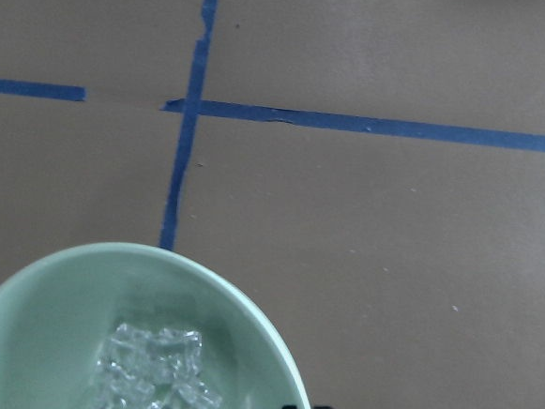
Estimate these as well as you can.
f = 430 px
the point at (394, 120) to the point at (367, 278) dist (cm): 10
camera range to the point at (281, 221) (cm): 27
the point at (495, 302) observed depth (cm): 25
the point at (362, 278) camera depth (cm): 26
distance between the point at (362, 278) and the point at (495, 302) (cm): 8
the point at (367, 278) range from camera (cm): 26
